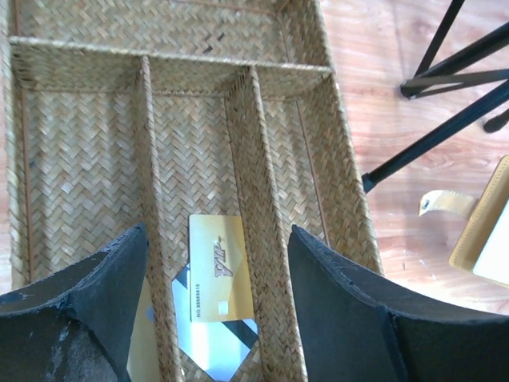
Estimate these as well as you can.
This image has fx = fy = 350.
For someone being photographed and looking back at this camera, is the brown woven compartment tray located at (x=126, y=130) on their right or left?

right

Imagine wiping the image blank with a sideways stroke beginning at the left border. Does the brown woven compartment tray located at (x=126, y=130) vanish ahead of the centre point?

yes

